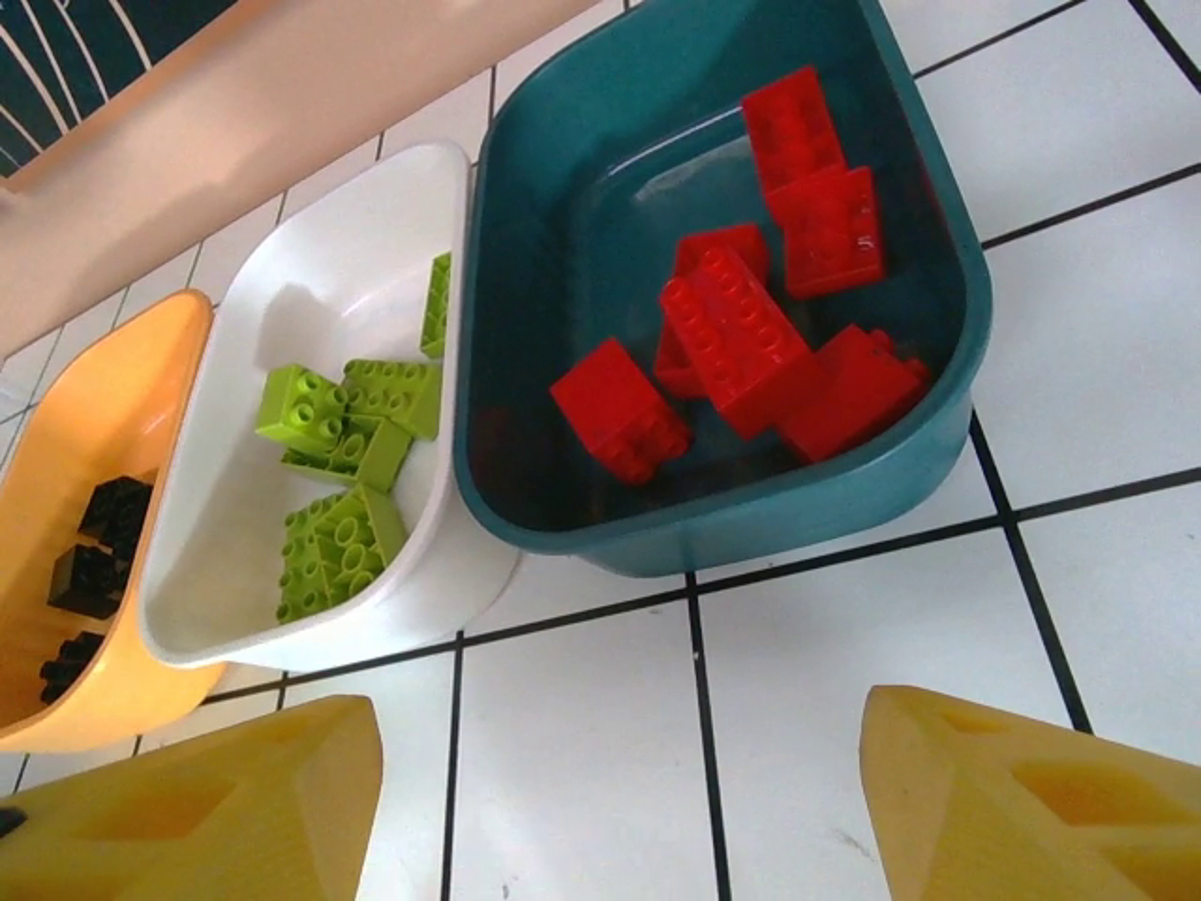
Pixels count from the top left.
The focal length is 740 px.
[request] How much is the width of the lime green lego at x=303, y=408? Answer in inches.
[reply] approx. 1.4 inches
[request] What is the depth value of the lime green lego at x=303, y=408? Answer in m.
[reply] approx. 0.333 metres
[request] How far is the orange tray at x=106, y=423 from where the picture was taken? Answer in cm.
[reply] approx. 47.4 centimetres
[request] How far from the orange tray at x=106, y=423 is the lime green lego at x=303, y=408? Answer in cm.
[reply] approx. 23.3 centimetres
